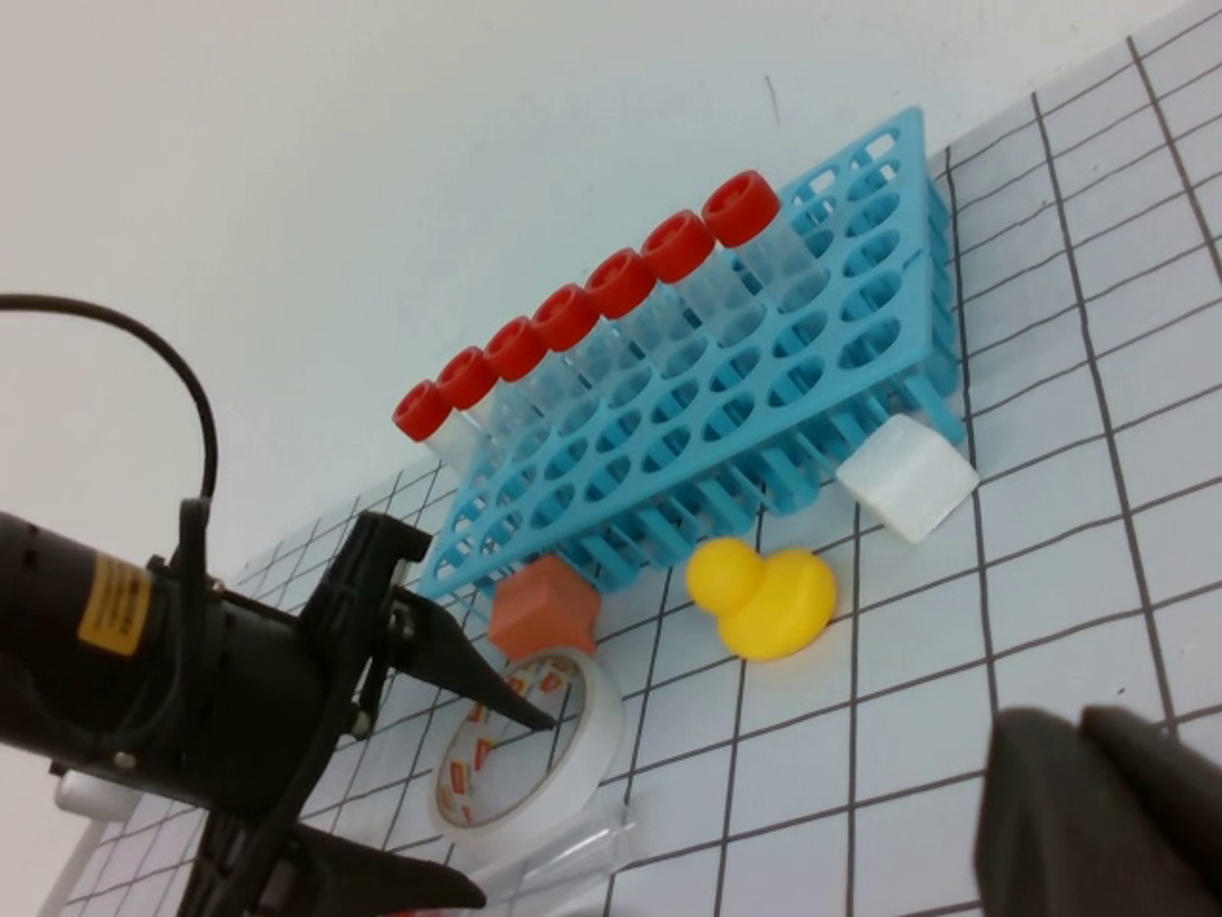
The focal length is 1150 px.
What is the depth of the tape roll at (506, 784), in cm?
42.2
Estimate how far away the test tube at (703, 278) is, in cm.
47.0
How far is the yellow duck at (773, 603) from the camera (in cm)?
39.1
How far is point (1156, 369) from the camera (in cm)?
38.1
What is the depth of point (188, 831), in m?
0.633
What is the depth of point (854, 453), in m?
0.409
